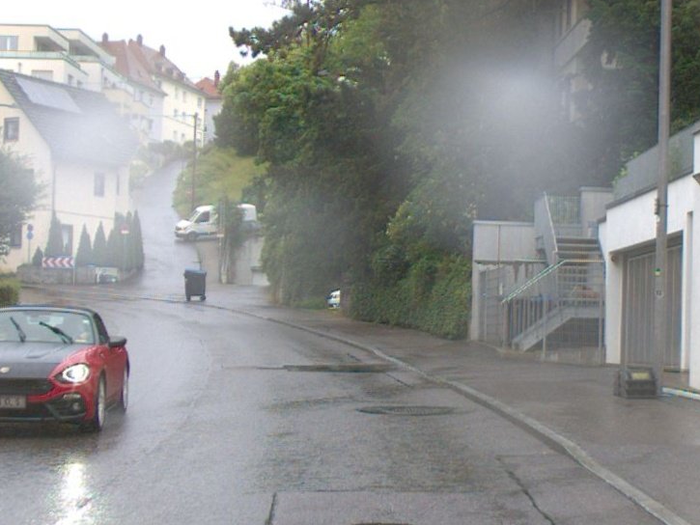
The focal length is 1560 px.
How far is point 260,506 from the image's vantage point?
1103cm

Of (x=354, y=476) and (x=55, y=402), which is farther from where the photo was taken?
(x=55, y=402)

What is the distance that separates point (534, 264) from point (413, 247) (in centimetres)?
789

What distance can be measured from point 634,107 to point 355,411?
22181 millimetres

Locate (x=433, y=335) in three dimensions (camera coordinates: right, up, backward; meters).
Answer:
(2.24, -1.88, -41.82)

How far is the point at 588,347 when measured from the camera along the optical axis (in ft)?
108

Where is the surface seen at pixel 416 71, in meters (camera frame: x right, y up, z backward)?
(1.83, 4.97, -42.66)

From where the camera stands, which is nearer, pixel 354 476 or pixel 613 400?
pixel 354 476

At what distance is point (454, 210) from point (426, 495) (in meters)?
28.3

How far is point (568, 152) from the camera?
151ft

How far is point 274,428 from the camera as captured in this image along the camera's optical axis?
16884mm

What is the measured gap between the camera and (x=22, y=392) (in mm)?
16029

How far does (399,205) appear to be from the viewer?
4953 cm

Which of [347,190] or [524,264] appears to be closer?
[524,264]

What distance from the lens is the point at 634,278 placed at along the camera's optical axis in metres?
32.0

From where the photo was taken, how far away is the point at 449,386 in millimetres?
23769

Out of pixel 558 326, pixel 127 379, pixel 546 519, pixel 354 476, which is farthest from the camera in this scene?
pixel 558 326

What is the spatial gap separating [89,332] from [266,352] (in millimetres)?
17691

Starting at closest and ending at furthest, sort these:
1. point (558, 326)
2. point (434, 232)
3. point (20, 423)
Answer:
point (20, 423) → point (558, 326) → point (434, 232)

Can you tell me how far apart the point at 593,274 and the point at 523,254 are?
1769 millimetres

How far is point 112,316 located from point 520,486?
585 centimetres

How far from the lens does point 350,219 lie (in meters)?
49.3

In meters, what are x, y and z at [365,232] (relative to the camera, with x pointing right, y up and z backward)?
(0.51, 0.90, -49.10)
